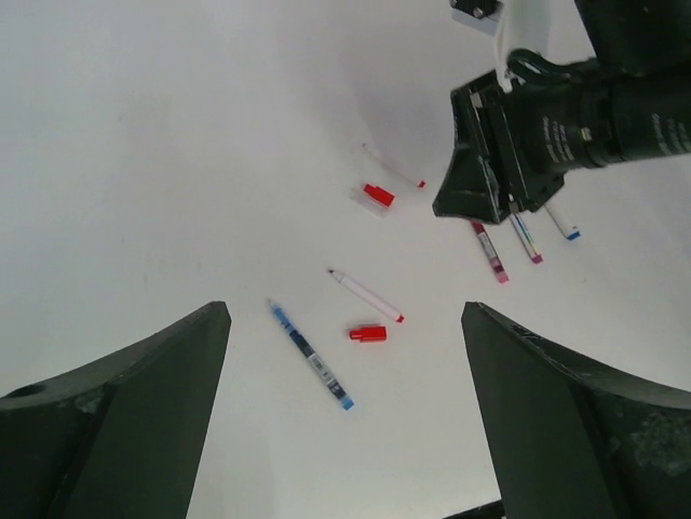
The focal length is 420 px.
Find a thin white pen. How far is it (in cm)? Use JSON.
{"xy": [367, 295], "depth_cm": 41.5}
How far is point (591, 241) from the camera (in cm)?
48.9
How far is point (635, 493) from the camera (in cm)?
6.4
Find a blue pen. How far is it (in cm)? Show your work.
Location: (311, 357)
Opposite edges: (270, 300), (350, 408)
Size in pixels = sqrt((350 - 270)^2 + (408 - 300)^2) = 134 px
Real size ≈ 12.3 cm
Depth = focal length * real size / size in pixels = 420 * 12.3 / 134 = 38.6 cm
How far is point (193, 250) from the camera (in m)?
0.406
